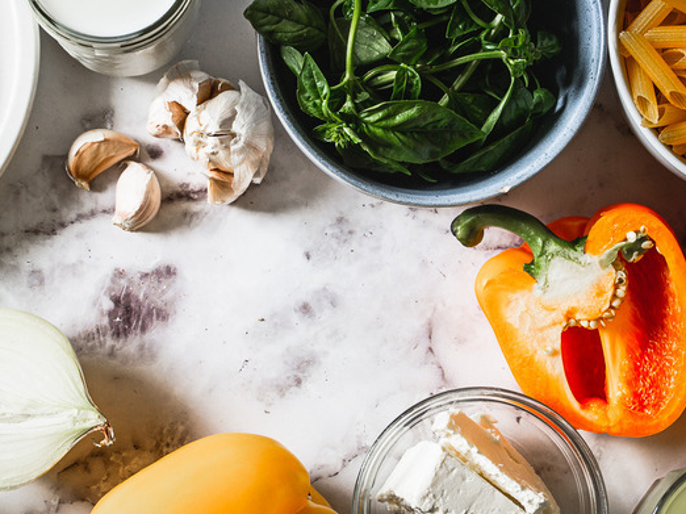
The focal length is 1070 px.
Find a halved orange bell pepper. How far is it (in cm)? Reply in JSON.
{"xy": [592, 314], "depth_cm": 41.8}
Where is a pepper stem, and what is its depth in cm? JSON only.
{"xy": [521, 228], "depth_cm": 42.9}
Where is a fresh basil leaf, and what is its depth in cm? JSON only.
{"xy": [414, 130], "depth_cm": 40.1}
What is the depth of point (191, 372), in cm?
46.9
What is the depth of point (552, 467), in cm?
46.1
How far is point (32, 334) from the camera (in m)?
0.442
